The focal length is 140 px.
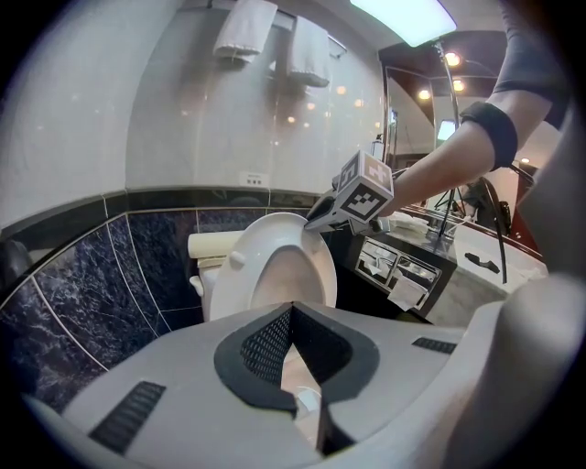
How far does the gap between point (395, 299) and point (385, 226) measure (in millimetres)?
390

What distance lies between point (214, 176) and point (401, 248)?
653mm

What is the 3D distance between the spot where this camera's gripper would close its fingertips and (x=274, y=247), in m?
0.19

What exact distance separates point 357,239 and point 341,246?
0.319ft

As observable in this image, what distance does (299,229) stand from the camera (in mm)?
327

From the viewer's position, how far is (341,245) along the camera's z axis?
0.65 meters

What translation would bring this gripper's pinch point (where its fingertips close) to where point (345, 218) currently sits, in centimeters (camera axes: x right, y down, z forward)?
(9.5, -8.0, 13.3)

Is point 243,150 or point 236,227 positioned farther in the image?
point 236,227

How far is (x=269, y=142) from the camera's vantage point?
1.333ft

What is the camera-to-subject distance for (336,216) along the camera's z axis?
0.25m

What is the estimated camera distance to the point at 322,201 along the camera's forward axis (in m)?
0.31

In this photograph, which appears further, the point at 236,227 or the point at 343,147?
the point at 343,147

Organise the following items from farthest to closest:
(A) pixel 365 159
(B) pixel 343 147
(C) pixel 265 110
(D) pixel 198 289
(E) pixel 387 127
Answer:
1. (E) pixel 387 127
2. (B) pixel 343 147
3. (C) pixel 265 110
4. (D) pixel 198 289
5. (A) pixel 365 159

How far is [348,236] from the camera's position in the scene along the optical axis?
1.985 feet

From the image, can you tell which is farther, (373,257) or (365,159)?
(373,257)

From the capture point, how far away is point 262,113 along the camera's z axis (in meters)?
0.36

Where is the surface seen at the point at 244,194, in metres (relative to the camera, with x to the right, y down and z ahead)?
(-0.146, -0.124, 0.428)

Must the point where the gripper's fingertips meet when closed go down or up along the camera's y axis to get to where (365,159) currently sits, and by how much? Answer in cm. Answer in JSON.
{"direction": "up", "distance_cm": 14.8}

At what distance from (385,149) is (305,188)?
2.167 feet

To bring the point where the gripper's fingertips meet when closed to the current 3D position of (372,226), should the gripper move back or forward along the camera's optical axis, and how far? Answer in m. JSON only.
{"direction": "forward", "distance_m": 0.119}

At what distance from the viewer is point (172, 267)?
15.16 inches

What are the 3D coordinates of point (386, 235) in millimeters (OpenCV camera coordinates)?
(359, 11, 449)

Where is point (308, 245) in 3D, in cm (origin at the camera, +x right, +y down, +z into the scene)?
(4.5, 2.9, 33.1)

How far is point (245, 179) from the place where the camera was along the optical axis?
16.38 inches

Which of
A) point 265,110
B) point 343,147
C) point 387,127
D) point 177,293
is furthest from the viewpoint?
point 387,127

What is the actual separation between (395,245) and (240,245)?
500mm

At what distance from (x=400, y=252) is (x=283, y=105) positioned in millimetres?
650
